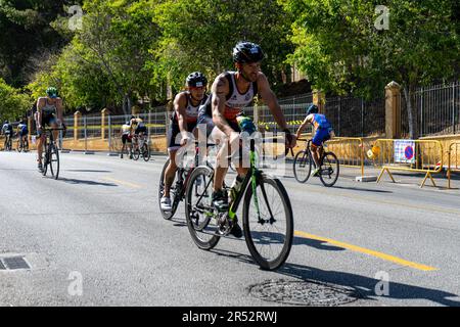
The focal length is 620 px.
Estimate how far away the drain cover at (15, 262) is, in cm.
617.2
